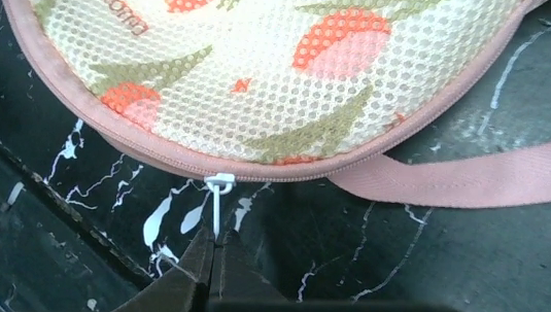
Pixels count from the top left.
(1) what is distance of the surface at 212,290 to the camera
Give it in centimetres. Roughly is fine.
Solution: 9
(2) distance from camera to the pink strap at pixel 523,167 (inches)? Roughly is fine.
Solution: 6
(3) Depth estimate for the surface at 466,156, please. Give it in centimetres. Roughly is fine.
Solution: 17
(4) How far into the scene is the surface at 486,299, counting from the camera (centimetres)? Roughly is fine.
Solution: 16
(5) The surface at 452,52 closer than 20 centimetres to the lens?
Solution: Yep
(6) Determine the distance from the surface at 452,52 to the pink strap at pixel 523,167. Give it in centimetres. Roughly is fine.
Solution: 6
